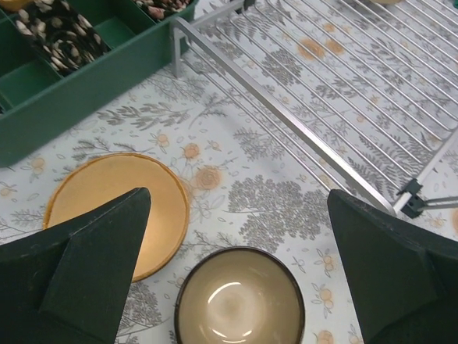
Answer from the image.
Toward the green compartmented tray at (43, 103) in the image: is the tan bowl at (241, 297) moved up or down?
Up.
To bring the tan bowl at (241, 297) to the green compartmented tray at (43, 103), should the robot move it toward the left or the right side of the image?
Left.
